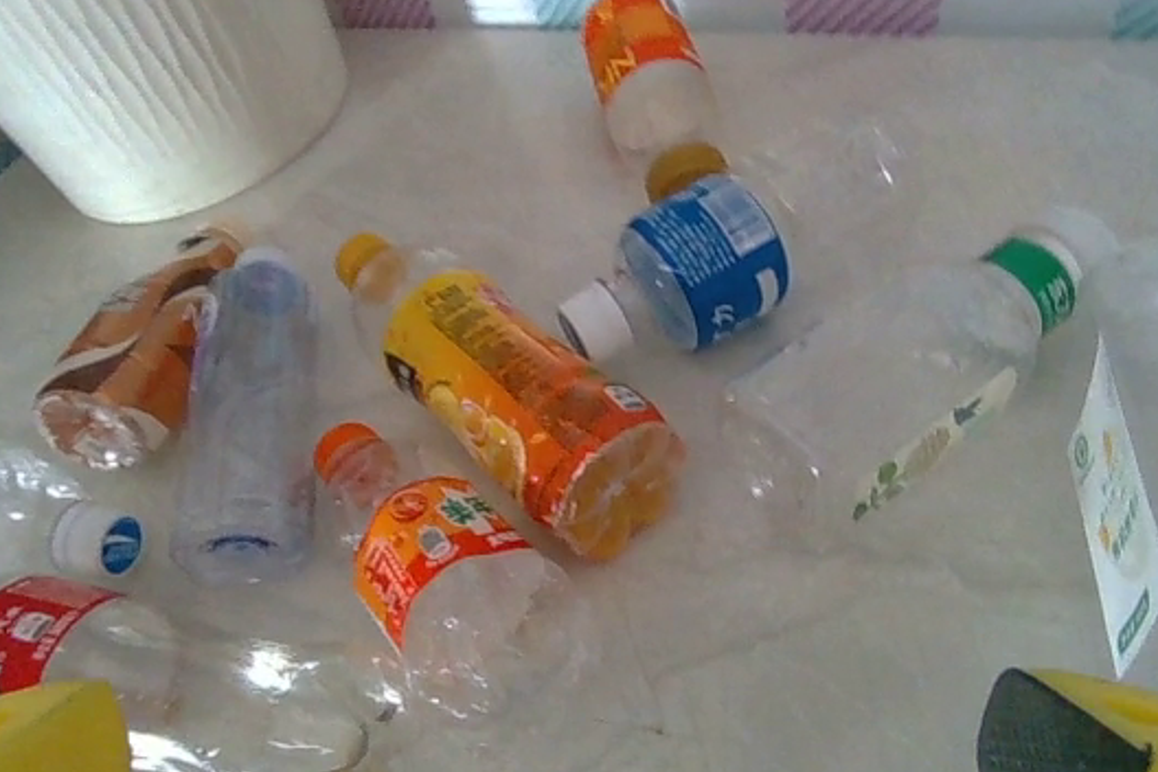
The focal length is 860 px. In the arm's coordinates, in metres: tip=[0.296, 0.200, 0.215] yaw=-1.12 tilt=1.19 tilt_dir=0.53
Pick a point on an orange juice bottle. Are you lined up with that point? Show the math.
Orange juice bottle: at (509, 395)
Where the gripper would land if lowered vertically: below the image
Error right in the image: about -0.044 m
Error up in the image: about 0.173 m
Image right, in the arm's axes = (cos(yaw), sin(yaw)) = (cos(-1.12), sin(-1.12)) = (0.436, -0.900)
Image up, in the arm's axes = (-sin(yaw), cos(yaw)) = (0.900, 0.436)
Move = error right * image right + error up * image up = -0.044 * (0.436, -0.900) + 0.173 * (0.900, 0.436) = (0.137, 0.115) m
New position = tip + move = (0.296, 0.200) + (0.137, 0.115) = (0.433, 0.315) m
Length of the move = sqrt(0.137^2 + 0.115^2) = 0.179 m
Lined up (within 0.02 m)? 0.179 >= 0.02, so no
